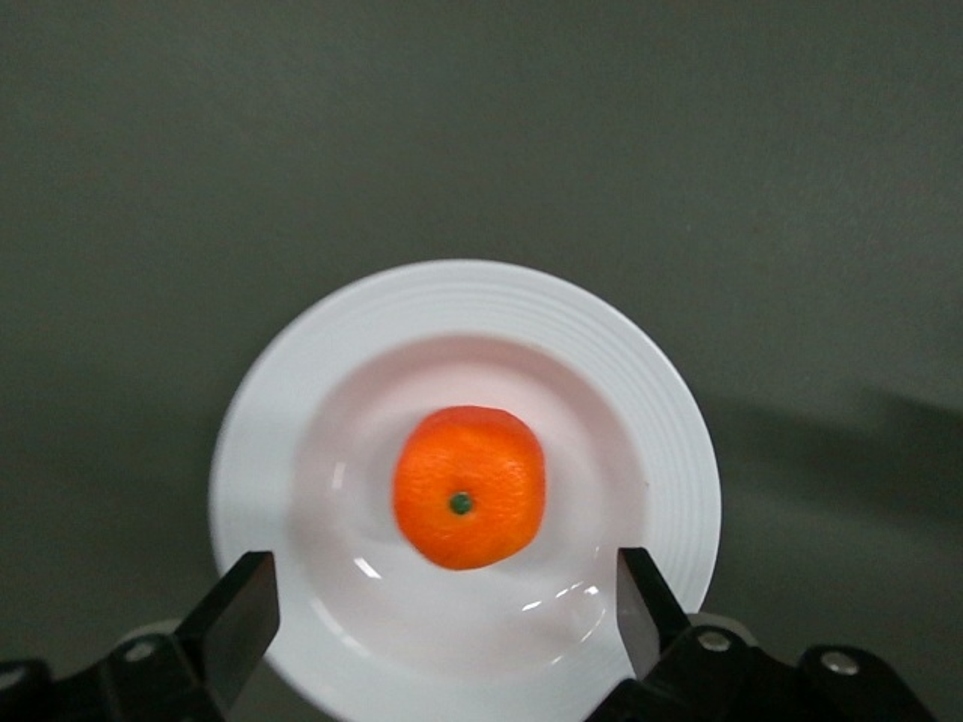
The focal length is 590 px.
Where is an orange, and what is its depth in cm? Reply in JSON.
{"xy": [468, 485], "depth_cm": 21.9}
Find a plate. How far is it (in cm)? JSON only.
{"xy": [662, 436], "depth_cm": 24.7}
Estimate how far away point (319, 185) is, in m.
0.27
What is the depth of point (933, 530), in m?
0.28
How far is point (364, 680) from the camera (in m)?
0.26
